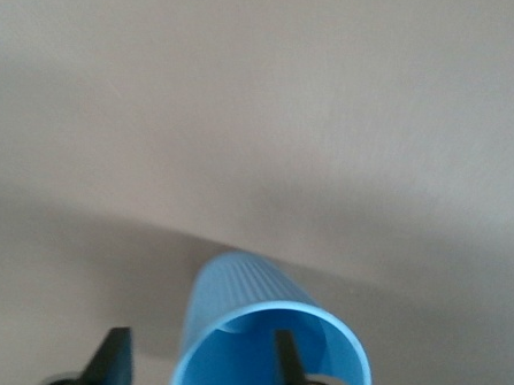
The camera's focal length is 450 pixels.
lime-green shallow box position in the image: not visible
pixel of the cup: (247,301)
